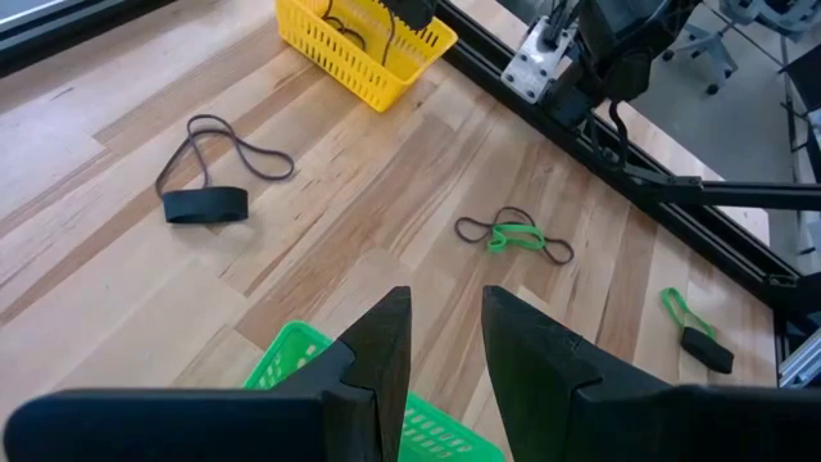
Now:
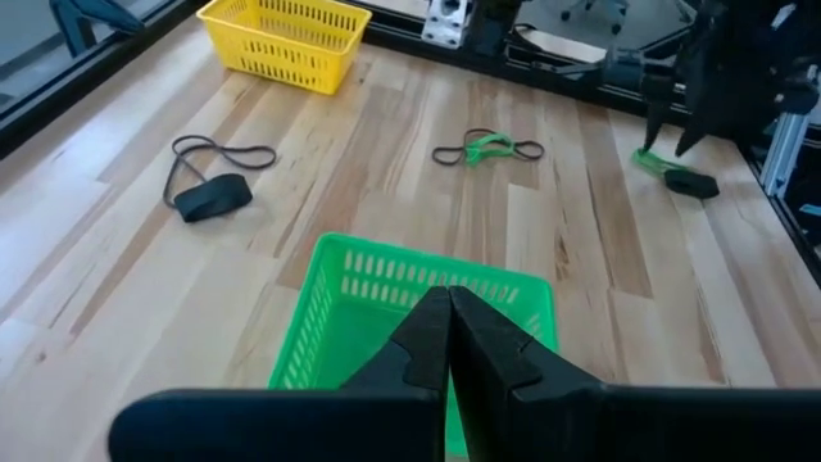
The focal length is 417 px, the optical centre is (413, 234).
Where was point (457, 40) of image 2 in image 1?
[537, 93]
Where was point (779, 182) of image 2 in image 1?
[797, 380]
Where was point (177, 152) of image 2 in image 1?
[191, 131]
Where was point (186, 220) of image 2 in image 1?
[169, 220]
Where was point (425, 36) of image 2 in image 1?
[505, 76]
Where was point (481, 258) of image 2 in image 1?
[456, 367]
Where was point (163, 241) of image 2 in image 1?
[137, 236]
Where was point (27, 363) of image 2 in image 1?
out of view
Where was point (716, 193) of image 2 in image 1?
[728, 371]
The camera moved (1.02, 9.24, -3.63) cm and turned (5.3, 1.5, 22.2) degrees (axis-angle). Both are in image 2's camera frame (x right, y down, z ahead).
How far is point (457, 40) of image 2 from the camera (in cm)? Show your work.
In image 1: (537, 93)
Lens distortion: small
With the camera's turn undone = (537, 93) rotated by (-5.3, -1.5, -22.2) degrees = (469, 102)
Parallax in y = 102 - 40 = 62 px
Pixels from centre = 102 - 234 = -132 px
Depth = (focal length * move down - pixels from centre * move ahead) / parallax = (417 * 9.24 - (-132) * (-3.63)) / 62 = (3853.08 - 479.16) / 62 = 3373.92 / 62 = 54.4 cm
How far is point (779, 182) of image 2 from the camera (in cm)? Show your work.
In image 1: (797, 380)
Lens distortion: small
With the camera's turn undone = (797, 380) rotated by (-5.3, -1.5, -22.2) degrees = (818, 264)
Parallax in y = 264 - 182 = 82 px
Pixels from centre = 264 - 234 = 30 px
Depth = (focal length * move down - pixels from centre * move ahead) / parallax = (417 * 9.24 - 30 * (-3.63)) / 82 = (3853.08 - (-108.9)) / 82 = 3961.98 / 82 = 48.3 cm
